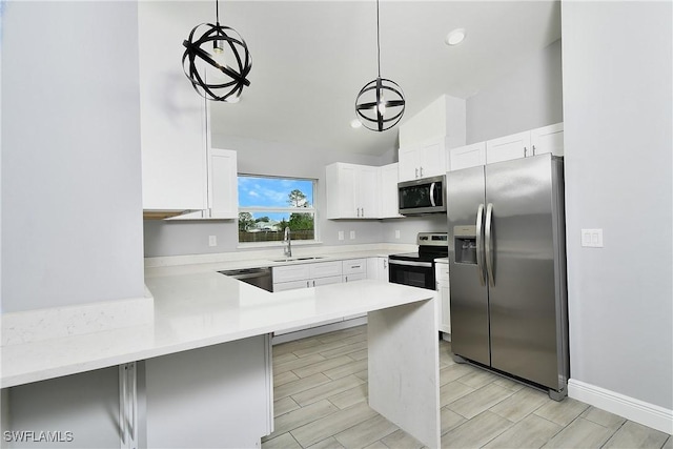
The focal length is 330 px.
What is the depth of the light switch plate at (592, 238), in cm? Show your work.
Edges: (581, 238), (603, 238)
True size ≈ 14.8 cm
Apparent size = 603 - 581 = 22 px
Distance = focal length * true size / apparent size = 330 * 14.8 / 22 = 222.0 cm
